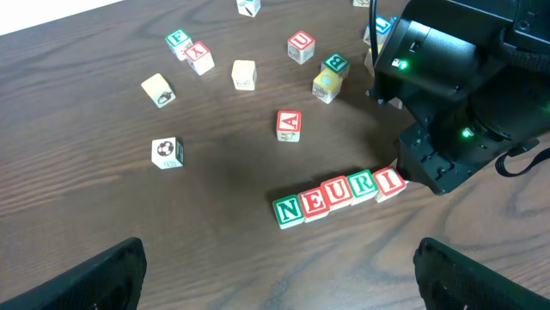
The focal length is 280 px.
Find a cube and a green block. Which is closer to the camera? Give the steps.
Cube: pixel (167, 151), depth ≈ 34.9 cm
Green block: pixel (289, 212), depth ≈ 31.5 cm
Comparison: 31.5 < 34.9
Answer: green block
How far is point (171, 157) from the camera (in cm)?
34.5
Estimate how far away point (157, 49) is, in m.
0.457
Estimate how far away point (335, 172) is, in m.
0.361
